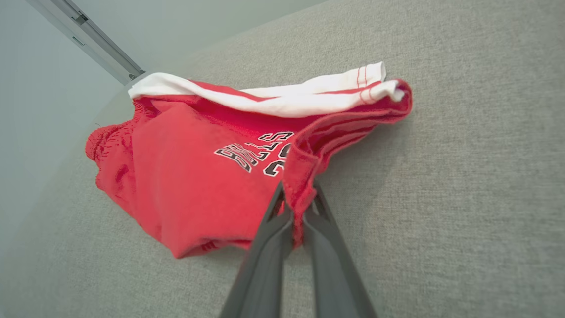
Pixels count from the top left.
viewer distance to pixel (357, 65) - 8 in
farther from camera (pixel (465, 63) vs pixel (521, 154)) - Pixel (465, 63)
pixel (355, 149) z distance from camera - 6 in
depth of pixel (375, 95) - 5 in
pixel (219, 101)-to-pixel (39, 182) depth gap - 20 in
